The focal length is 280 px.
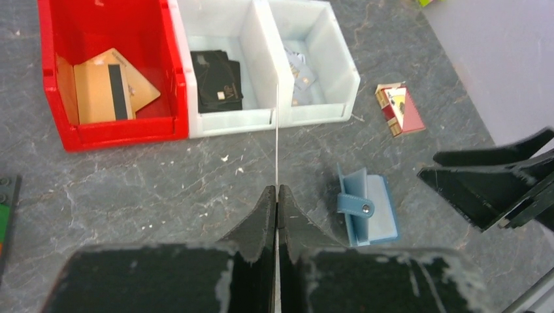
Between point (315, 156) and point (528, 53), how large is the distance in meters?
0.529

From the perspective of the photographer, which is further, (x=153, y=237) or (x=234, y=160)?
(x=234, y=160)

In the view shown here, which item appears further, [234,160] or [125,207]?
[234,160]

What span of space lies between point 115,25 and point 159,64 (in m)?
0.069

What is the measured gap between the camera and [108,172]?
0.311m

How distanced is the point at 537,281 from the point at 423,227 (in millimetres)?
273

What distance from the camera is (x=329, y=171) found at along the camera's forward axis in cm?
42.3

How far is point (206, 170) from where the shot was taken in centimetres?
35.4

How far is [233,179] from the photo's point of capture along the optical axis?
0.362 meters

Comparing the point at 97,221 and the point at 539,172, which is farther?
the point at 97,221

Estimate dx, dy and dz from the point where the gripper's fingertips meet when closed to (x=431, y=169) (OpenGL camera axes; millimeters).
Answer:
(159, 5, -146)

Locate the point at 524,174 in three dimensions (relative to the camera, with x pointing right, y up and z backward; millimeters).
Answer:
(212, -15, -244)

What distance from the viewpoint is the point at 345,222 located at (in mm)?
402

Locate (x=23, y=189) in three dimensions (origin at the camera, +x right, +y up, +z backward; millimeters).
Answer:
(-254, -32, -276)

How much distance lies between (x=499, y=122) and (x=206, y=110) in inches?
25.79

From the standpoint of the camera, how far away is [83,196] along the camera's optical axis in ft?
0.963

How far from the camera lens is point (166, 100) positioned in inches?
14.26

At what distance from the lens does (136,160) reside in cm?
32.6

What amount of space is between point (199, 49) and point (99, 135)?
194 millimetres

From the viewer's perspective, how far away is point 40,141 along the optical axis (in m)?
0.296

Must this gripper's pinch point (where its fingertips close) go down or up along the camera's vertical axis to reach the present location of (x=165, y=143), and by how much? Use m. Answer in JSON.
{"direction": "up", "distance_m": 0.036}

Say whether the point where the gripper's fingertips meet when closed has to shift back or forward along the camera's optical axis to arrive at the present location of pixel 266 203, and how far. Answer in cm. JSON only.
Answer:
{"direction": "back", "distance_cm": 3.5}

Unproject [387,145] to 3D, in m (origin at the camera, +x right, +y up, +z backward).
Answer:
(0.183, 0.021, -0.490)

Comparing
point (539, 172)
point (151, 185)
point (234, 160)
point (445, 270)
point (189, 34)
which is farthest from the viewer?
point (189, 34)

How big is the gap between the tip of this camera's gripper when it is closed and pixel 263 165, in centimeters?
23.7

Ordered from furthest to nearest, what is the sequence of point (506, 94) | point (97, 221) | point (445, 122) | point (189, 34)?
point (506, 94)
point (445, 122)
point (189, 34)
point (97, 221)

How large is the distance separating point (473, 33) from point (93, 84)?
774mm
